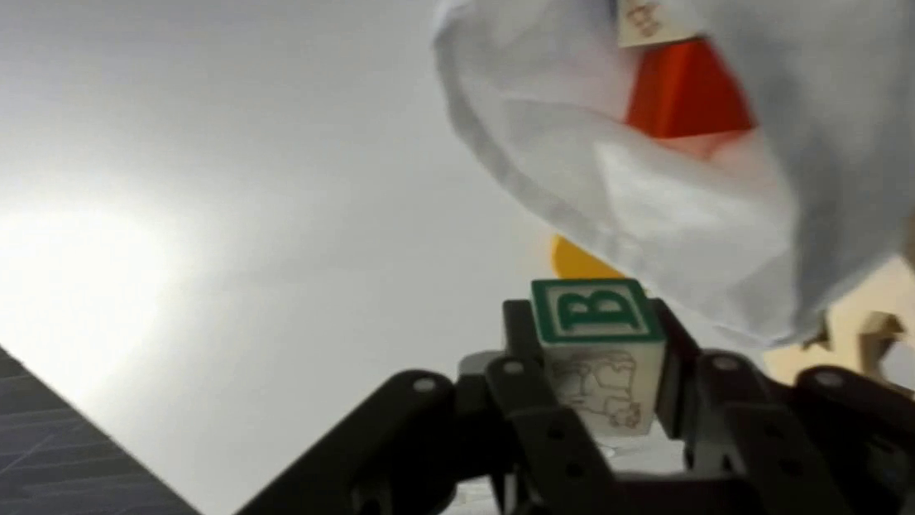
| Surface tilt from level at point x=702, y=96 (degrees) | 23 deg |
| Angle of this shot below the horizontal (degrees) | 44 deg |
